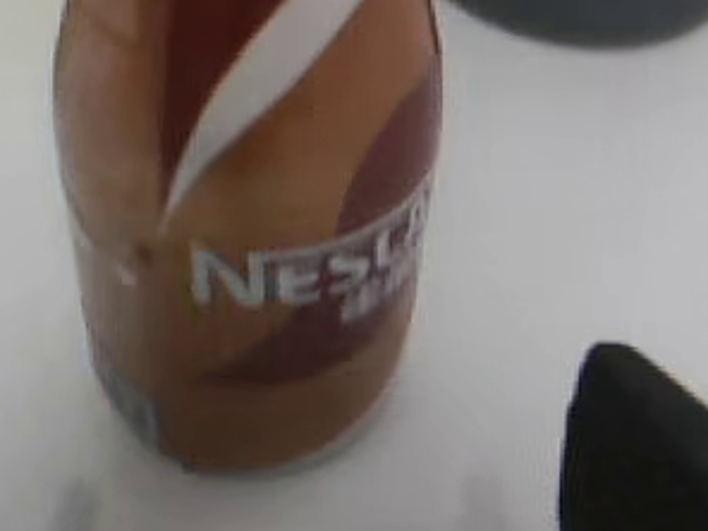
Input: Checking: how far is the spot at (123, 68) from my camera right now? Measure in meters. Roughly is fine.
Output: 0.14
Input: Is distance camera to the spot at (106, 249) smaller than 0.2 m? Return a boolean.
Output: True
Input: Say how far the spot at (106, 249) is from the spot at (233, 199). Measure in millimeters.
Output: 25
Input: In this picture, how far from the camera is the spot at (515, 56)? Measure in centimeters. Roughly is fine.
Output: 27
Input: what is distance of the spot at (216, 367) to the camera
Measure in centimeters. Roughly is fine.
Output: 17
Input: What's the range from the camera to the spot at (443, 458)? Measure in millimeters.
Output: 205
